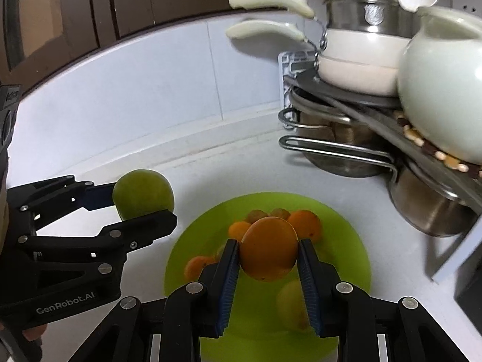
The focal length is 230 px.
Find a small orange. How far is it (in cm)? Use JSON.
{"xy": [306, 224], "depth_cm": 23.3}
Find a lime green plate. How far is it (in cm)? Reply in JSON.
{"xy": [256, 344], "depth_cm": 16.6}
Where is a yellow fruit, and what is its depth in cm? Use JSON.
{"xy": [292, 313], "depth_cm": 15.9}
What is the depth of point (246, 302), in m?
0.206
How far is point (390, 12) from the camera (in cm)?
19.5
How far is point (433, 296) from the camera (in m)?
0.181
